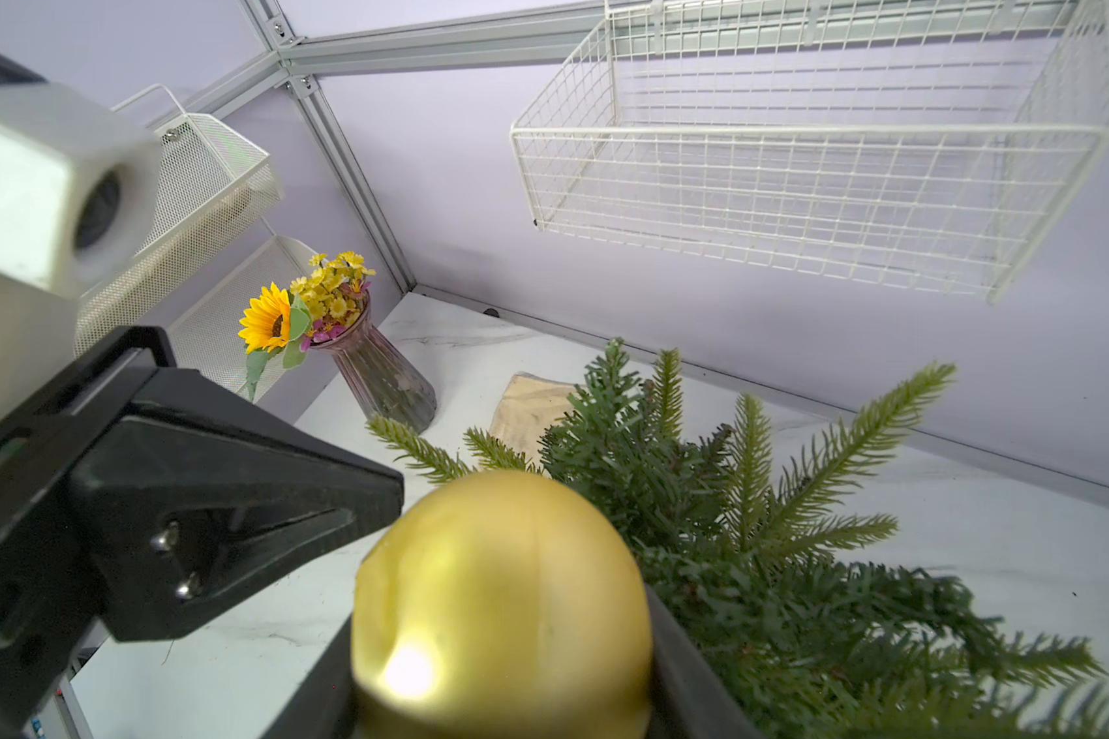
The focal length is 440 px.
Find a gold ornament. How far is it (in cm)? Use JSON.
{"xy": [503, 646], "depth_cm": 6.8}
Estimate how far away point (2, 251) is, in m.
0.07
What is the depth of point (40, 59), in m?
0.44
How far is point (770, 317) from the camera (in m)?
0.50
